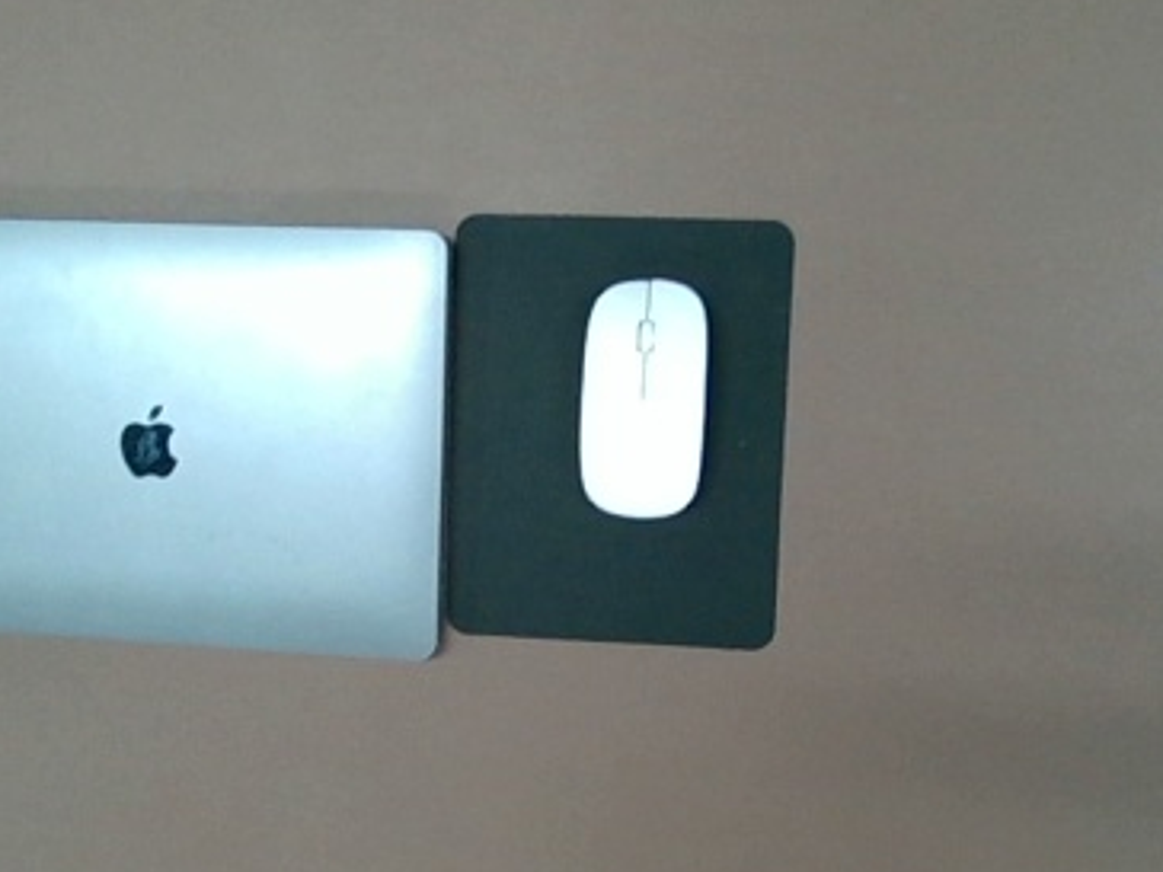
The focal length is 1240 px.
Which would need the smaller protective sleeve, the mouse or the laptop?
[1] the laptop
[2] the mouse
2
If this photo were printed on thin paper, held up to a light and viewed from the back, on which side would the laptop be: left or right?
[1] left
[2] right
2
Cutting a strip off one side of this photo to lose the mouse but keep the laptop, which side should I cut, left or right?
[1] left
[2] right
2
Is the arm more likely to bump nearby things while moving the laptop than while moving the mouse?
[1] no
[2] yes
2
